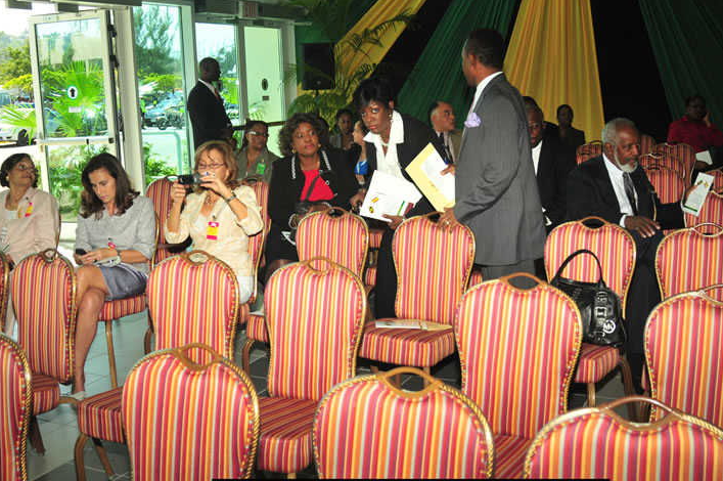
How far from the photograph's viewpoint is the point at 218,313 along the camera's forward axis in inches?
119

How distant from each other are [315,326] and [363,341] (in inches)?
30.6

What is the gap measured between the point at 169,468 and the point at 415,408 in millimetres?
743

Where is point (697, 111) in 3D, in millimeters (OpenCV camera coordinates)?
(3887, -1494, 8396)

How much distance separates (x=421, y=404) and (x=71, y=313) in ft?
6.95

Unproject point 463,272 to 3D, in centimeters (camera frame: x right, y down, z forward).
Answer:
(50, 16, 357)

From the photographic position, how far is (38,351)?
11.0 ft

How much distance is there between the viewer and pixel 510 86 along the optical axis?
132 inches

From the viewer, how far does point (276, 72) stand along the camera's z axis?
11.7m

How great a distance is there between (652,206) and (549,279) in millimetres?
1031

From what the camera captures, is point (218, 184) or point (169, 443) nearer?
point (169, 443)

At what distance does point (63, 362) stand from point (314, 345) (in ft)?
4.12

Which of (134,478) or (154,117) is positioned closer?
(134,478)

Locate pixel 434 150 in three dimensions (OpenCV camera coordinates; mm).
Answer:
(373, -460, 3740)

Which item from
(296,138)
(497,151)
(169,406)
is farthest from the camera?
(296,138)

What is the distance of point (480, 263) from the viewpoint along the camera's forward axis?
346cm

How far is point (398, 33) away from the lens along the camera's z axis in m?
11.0

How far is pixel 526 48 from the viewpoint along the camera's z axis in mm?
9961

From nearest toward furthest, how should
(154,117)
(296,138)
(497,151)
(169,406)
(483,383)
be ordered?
(169,406)
(483,383)
(497,151)
(296,138)
(154,117)

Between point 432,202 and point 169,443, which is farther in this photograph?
point 432,202

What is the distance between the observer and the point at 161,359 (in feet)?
6.60

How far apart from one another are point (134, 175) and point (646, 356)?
756 centimetres

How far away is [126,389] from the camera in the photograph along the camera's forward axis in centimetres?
202
